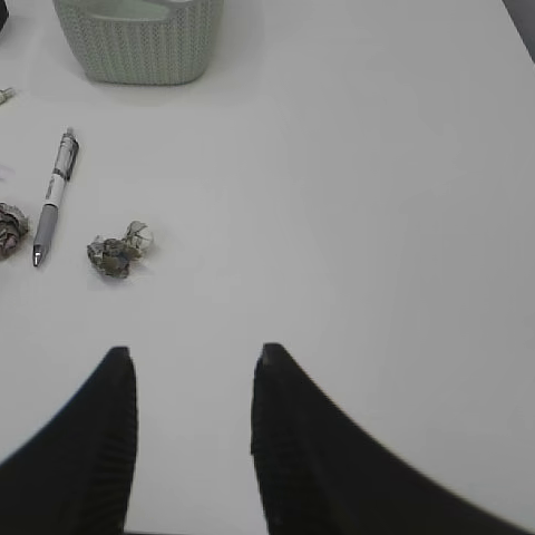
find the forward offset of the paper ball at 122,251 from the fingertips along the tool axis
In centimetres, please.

25.7 cm from the fingertips.

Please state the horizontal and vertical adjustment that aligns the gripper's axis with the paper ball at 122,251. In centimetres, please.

The in-plane displacement from the gripper axis to the paper ball at 122,251 amounts to 4.5 cm to the left and 9.2 cm down.

